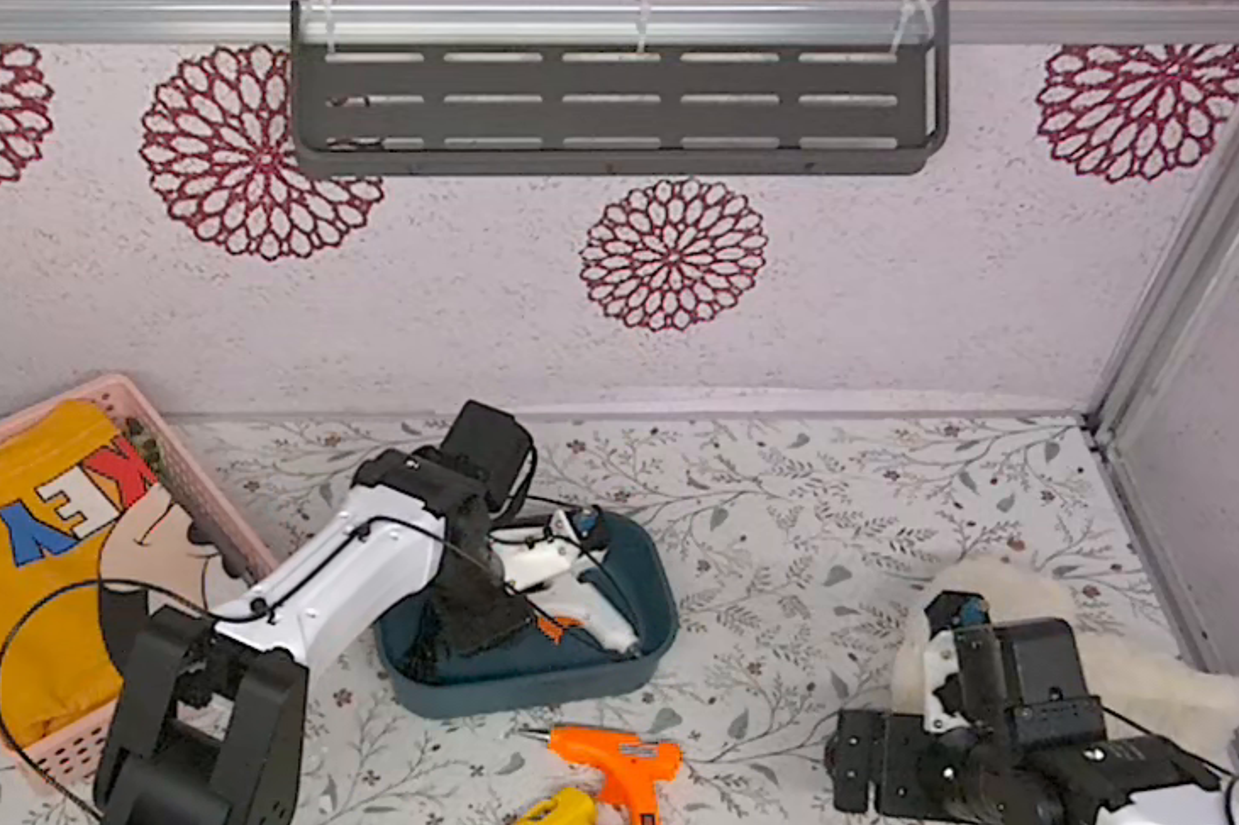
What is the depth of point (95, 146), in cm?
105.5
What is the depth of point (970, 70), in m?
1.01
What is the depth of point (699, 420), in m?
1.25
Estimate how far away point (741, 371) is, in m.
1.25
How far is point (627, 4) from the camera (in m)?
0.94
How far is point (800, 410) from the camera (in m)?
1.27
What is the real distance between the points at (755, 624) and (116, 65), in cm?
69.8
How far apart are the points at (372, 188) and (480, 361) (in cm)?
21.8
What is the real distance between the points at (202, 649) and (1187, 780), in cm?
49.4
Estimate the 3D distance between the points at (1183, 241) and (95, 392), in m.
0.99
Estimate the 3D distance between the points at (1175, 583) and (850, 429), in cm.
32.8
